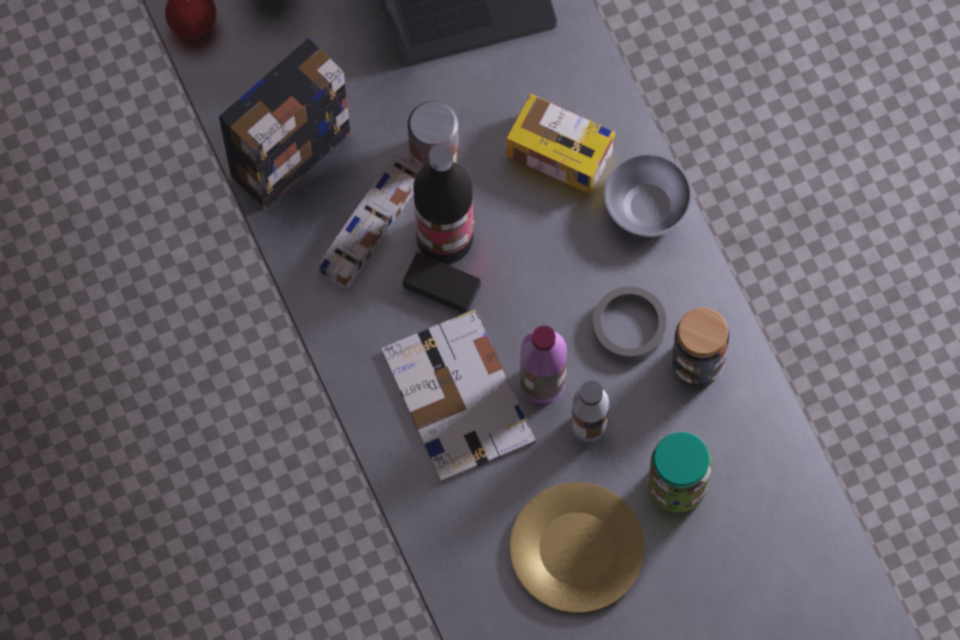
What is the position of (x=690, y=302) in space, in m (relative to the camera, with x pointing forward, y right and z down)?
(4.758, 0.278, -0.023)

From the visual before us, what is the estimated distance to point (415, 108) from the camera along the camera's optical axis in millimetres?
4720

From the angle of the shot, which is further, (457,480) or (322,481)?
(322,481)

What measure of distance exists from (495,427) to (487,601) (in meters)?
0.231

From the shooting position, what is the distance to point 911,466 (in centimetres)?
557.6

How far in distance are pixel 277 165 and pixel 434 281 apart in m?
0.257

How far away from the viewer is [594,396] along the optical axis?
456.6cm

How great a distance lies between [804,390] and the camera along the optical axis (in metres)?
5.616

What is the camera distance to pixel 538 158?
4.776 m

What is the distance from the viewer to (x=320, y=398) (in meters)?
5.618

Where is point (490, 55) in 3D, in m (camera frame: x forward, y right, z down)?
(4.873, 0.014, -0.358)

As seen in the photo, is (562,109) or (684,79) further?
(684,79)

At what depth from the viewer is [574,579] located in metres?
4.635

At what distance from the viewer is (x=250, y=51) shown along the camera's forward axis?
4877 millimetres

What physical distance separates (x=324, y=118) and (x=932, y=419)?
1335mm

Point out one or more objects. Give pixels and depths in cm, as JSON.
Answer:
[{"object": "jar", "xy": [700, 346], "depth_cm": 461.1}, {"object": "can", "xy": [431, 131], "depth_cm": 470.7}]

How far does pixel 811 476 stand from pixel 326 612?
1090mm
